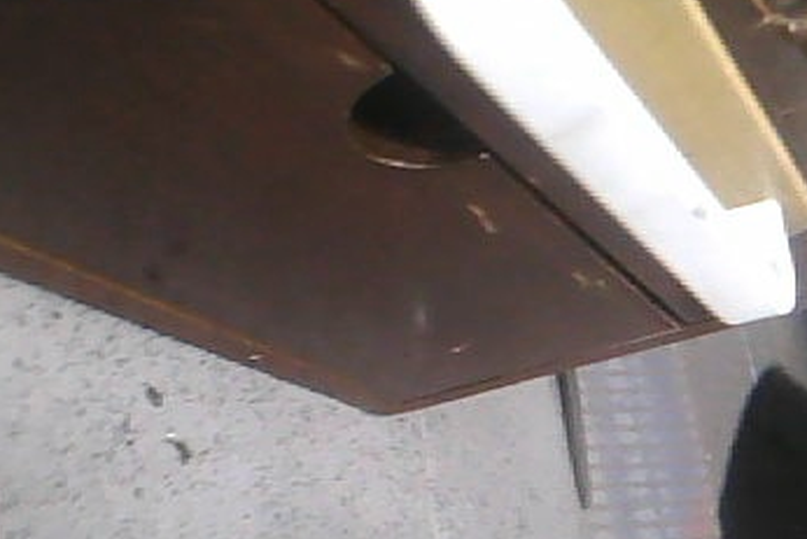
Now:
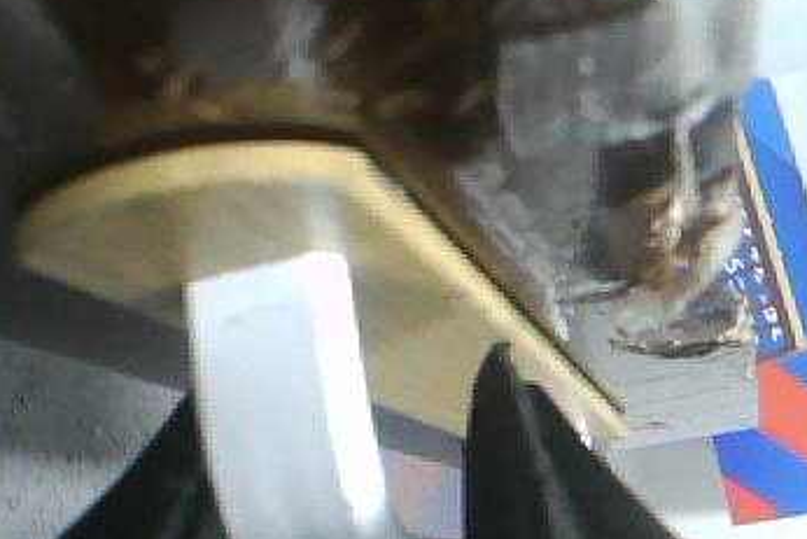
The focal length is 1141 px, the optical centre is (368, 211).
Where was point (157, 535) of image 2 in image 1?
on the gripper
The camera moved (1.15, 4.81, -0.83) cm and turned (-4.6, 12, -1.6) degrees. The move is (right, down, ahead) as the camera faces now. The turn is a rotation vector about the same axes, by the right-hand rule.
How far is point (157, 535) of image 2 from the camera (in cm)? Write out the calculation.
Same point in image 1: it moves with the camera, so can't triangulate
Depth ~ 8.7 cm
